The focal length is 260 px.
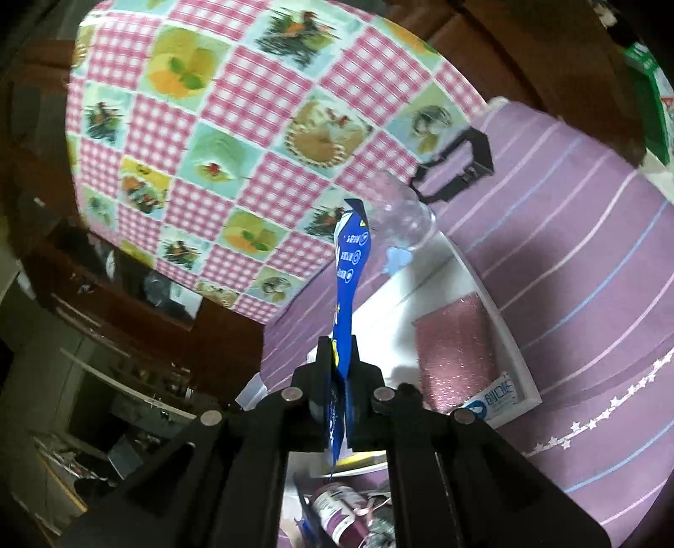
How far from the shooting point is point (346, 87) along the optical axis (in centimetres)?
28.7

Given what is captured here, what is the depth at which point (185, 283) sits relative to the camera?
0.59 m

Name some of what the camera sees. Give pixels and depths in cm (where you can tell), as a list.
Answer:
- white tray [491,309]: 17.0 cm
- clear plastic bottle [405,219]
- flat blue packet [350,270]
- black clip [464,165]

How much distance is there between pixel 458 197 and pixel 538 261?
15.9cm

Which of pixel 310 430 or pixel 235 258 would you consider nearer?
pixel 310 430

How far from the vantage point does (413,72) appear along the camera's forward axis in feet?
0.90

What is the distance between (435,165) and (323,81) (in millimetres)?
220

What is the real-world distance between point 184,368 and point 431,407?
51.71 inches

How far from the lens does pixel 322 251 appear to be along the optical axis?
1.799 ft

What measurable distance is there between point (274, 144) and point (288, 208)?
5.10 inches

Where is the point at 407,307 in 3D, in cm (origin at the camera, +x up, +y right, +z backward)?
(-3.6, 8.9, -30.7)

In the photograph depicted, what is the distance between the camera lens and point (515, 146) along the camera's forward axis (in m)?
0.23

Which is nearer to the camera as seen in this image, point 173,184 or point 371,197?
point 371,197

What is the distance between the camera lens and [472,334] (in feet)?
0.64

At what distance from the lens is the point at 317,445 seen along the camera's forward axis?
2.71 inches

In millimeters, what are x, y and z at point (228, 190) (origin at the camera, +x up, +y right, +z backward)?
(150, -180, -399)

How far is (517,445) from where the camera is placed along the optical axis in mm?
126

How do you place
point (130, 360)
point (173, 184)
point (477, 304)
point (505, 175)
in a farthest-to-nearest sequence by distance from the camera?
point (130, 360)
point (173, 184)
point (505, 175)
point (477, 304)
